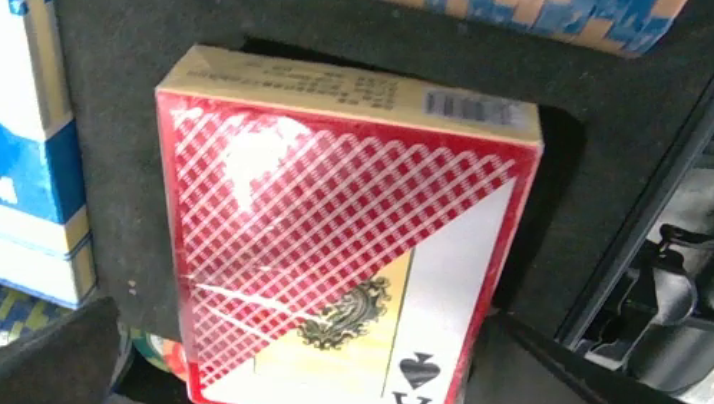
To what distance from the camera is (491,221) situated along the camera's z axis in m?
0.11

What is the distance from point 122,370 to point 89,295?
0.05 m

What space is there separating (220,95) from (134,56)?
0.113 ft

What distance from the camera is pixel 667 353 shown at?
0.591 feet

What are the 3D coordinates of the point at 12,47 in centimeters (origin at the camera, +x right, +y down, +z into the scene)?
(-6.9, -3.1, 12.1)

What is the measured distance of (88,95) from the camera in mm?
134

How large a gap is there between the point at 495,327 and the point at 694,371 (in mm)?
90

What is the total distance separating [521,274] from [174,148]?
7.7 cm

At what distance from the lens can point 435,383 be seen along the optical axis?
0.14 m

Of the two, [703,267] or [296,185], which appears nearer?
[296,185]

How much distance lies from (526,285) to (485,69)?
5.0cm

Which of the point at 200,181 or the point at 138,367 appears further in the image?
the point at 138,367

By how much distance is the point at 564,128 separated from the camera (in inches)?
4.55

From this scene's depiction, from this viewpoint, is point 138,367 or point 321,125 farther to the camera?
point 138,367

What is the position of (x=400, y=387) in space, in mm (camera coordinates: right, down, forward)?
(10, 42, 138)

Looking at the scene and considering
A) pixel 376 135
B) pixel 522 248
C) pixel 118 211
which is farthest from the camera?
pixel 118 211

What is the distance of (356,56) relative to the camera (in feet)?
0.38

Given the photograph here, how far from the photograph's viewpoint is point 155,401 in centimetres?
21.0

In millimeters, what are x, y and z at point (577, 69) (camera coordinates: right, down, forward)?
(36, -22, 107)

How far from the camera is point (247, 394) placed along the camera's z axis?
14.6cm

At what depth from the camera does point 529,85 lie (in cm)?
11.1

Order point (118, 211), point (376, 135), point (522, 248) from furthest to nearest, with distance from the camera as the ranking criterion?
point (118, 211), point (522, 248), point (376, 135)

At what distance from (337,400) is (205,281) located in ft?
0.14
